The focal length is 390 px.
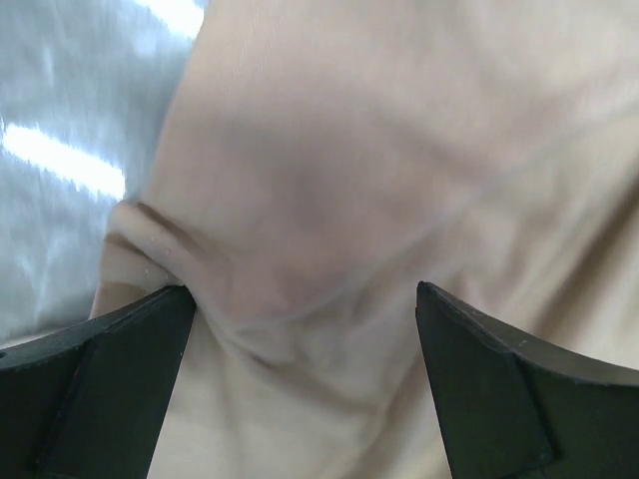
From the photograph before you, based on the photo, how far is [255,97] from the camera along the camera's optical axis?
0.439ft

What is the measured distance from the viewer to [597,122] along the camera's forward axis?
161 mm

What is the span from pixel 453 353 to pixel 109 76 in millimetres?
133

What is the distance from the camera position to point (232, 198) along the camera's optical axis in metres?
0.14

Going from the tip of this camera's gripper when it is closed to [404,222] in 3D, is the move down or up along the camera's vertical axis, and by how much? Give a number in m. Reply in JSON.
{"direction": "up", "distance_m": 0.026}

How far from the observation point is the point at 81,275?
0.466 feet

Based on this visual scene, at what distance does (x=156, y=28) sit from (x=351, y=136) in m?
0.07

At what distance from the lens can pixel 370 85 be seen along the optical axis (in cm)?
14.0

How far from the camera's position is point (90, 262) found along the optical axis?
0.14m

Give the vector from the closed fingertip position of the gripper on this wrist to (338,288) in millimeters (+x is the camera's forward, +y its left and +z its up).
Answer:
(15, -15, -2)

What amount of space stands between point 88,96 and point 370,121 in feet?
0.31

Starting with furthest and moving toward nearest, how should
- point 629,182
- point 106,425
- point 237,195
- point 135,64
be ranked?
point 629,182
point 237,195
point 135,64
point 106,425

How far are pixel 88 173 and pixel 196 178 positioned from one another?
0.115ft

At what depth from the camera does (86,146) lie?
0.417 ft

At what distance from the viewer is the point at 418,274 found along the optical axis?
0.562 feet

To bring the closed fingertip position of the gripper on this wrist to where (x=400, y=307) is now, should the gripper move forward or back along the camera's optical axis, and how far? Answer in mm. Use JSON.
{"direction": "forward", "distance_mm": 25}

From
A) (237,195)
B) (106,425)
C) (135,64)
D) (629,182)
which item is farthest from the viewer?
(629,182)

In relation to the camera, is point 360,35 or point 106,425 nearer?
point 106,425

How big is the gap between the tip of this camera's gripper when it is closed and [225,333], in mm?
37

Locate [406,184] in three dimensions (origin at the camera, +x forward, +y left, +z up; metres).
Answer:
(0.157, -0.036, 0.023)

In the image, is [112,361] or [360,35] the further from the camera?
[360,35]

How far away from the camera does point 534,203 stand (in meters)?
0.17

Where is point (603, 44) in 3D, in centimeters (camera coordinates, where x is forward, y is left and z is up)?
(15.0, -11.1, 7.7)

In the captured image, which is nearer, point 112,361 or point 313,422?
point 112,361

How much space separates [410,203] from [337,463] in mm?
138

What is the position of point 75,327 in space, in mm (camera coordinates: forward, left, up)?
(97, 61, -21)

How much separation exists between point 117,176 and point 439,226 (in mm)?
126
